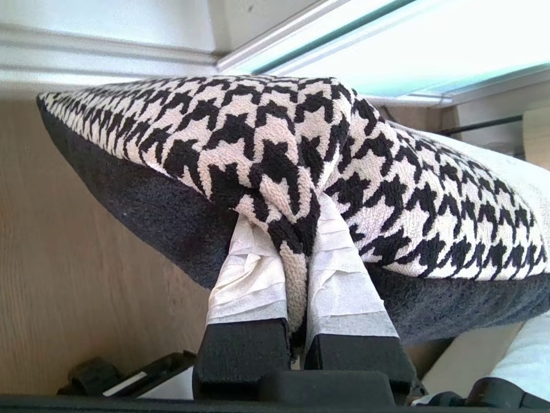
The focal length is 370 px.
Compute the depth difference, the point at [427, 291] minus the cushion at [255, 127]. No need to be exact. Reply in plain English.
Depth difference is 4 cm.
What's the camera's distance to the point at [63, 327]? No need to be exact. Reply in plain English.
It's about 68 cm away.
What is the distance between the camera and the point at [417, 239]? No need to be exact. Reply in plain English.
14 cm, roughly.
